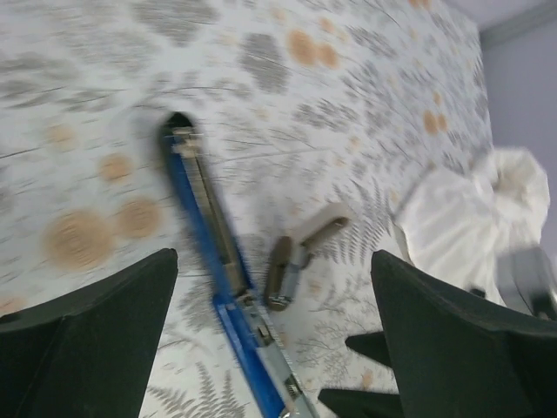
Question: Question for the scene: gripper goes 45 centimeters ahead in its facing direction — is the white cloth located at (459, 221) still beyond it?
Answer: No

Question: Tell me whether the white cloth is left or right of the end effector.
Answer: Right

